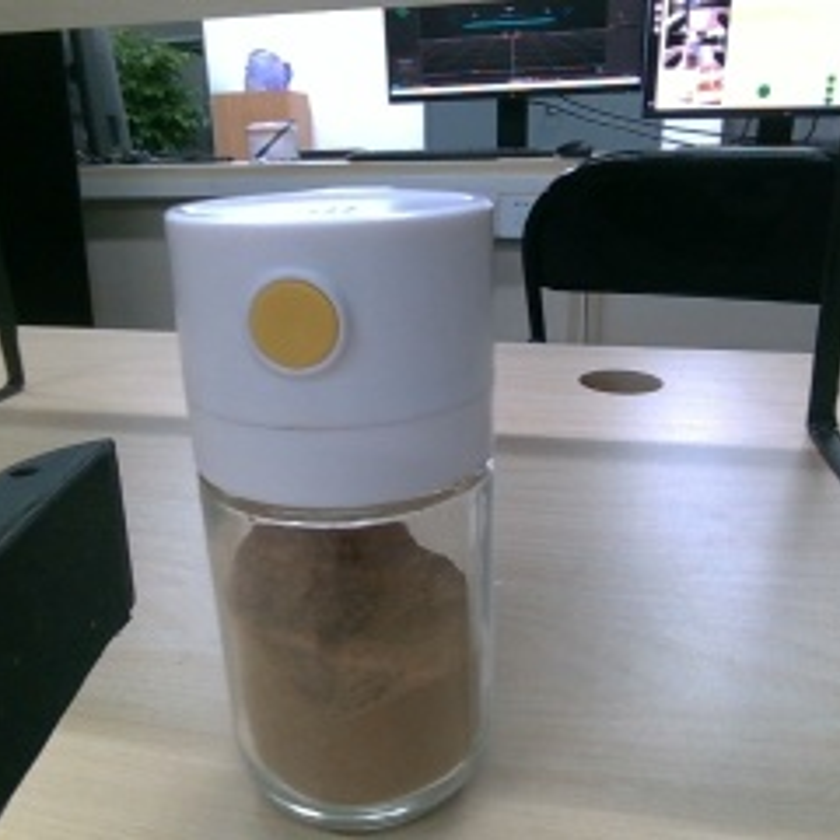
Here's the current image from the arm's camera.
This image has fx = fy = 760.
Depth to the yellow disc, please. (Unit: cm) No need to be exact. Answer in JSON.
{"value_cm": 12}
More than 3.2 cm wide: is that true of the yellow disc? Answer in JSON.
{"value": false}
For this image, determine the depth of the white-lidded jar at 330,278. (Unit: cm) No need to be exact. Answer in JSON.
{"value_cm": 12}
